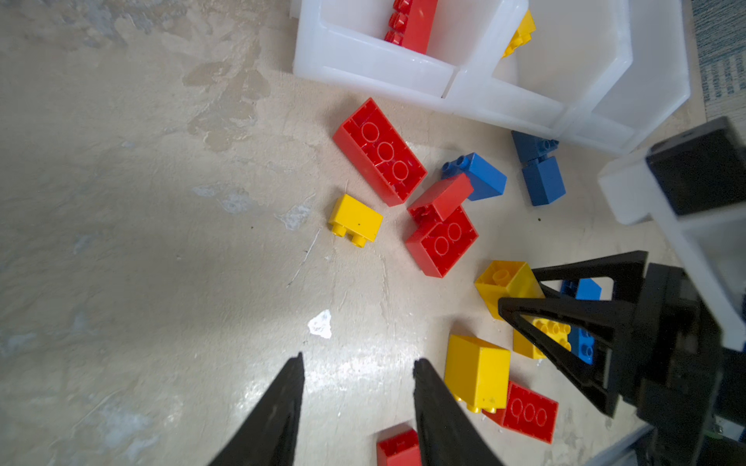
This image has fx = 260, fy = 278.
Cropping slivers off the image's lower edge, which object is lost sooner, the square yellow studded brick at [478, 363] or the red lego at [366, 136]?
The square yellow studded brick.
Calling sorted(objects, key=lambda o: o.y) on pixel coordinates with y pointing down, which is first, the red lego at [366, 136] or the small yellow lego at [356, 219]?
The red lego.
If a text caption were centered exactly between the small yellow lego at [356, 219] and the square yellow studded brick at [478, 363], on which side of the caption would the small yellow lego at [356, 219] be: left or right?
Left.
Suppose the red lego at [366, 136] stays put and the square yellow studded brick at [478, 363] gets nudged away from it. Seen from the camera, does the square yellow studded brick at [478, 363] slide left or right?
Right.
